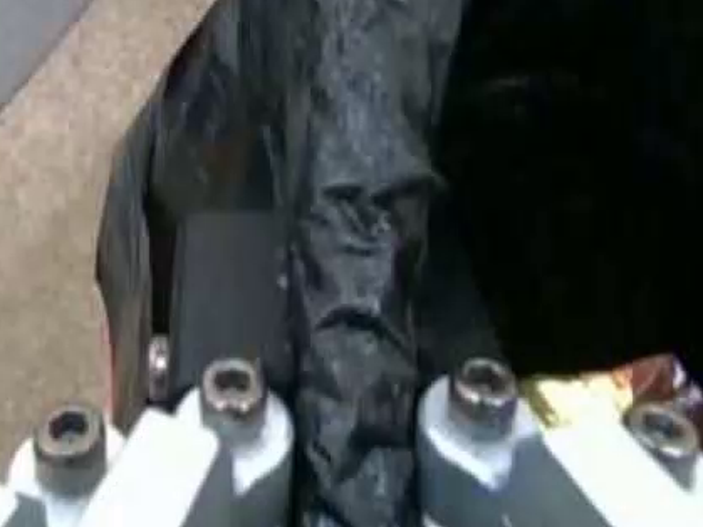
camera depth of point (529, 98) - 20.7 cm
point (640, 313) observed depth - 25.0 cm
point (96, 4) range from camera - 63.9 cm
depth reading for point (564, 302) - 24.5 cm
point (296, 15) farther than point (158, 526) by - 4.1 cm
